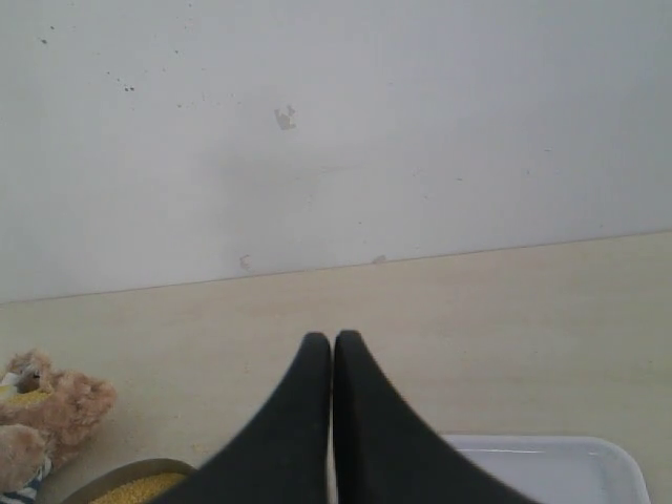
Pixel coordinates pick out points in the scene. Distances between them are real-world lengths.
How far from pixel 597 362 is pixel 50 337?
2.413ft

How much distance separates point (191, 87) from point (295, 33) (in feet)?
0.51

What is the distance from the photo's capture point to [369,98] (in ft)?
2.06

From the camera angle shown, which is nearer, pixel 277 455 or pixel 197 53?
pixel 277 455

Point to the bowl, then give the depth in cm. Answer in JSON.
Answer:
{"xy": [138, 486], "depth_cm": 40.8}

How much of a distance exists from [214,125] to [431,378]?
415 mm

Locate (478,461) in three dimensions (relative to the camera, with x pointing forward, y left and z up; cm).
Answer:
(41.0, -11.3, -18.2)

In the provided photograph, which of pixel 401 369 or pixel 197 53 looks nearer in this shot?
pixel 401 369

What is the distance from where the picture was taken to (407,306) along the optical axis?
627 millimetres

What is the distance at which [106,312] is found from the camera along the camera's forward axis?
81.7cm

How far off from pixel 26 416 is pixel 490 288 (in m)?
0.48

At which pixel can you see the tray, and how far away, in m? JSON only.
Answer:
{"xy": [567, 466], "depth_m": 0.387}

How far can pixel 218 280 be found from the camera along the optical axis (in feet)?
2.67

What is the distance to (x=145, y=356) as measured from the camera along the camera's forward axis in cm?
67.2

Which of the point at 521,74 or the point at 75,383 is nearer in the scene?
the point at 75,383

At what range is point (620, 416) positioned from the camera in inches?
16.36

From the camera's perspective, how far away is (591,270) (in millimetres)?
600

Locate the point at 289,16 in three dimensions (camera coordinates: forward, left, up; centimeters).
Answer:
(59.8, 5.2, 24.5)

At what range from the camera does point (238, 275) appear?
796mm
